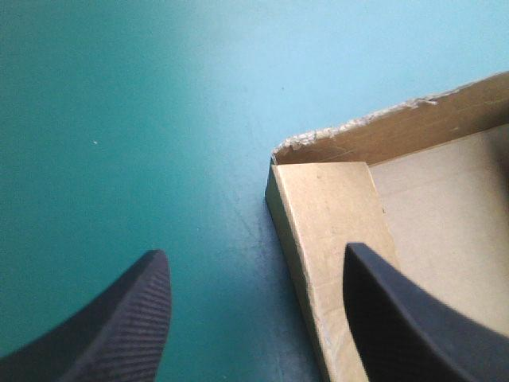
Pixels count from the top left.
**What is the distance that the fingertips are from the box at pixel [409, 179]? No need to be exact.**
roughly 0.27 m

